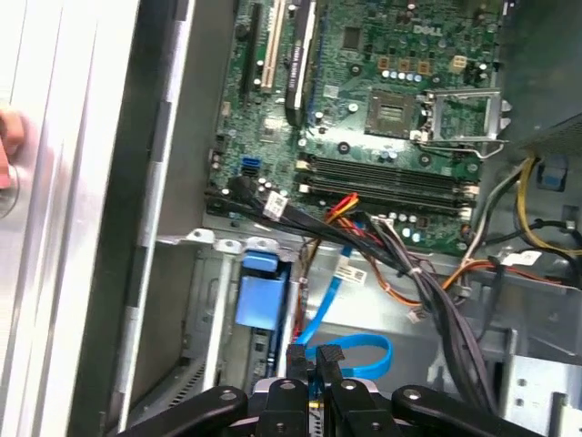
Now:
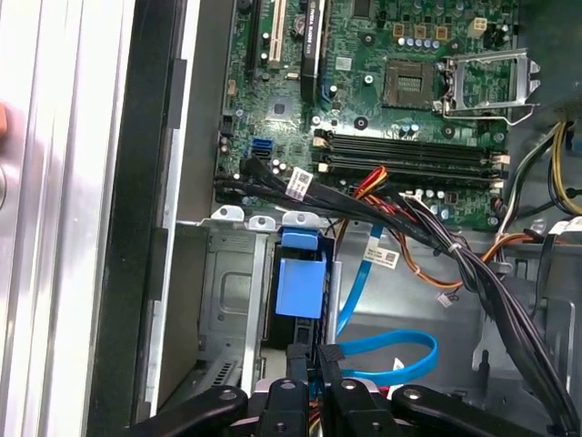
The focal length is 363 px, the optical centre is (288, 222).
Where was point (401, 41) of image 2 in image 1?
[385, 73]
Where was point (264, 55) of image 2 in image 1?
[257, 81]
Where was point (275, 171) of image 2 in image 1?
[262, 189]
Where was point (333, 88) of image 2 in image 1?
[318, 115]
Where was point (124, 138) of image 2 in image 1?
[113, 168]
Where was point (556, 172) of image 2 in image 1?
[521, 205]
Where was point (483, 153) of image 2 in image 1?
[455, 182]
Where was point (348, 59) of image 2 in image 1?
[335, 87]
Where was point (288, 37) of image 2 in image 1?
[281, 64]
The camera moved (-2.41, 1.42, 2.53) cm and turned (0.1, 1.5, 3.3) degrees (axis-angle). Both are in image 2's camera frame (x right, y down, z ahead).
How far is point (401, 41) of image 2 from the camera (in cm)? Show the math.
In image 1: (385, 73)
Lens distortion: small
With the camera's turn undone = (385, 73) rotated by (-0.1, -1.5, -3.3) degrees = (366, 70)
Parallax in x = 366 − 401 = -35 px
Pixels from centre = 366 − 288 = 78 px
Depth = (focal length × move right − pixels from centre × move ahead) / parallax = (363 × (-2.41) − 78 × 2.53) / (-35) = (-874.83 − 197.34) / (-35) = -1072.17 / (-35) = 30.6 cm
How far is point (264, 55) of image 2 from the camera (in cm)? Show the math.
In image 1: (257, 81)
Lens distortion: small
With the camera's turn undone = (257, 81) rotated by (-0.1, -1.5, -3.3) degrees = (239, 84)
Parallax in y = 84 − 55 = 29 px
Pixels from centre = 84 − 222 = -138 px
Depth = (focal length × move down − pixels from centre × move ahead) / parallax = (363 × 1.42 − (-138) × 2.53) / 29 = (515.46 − (-349.14)) / 29 = 864.6 / 29 = 29.8 cm
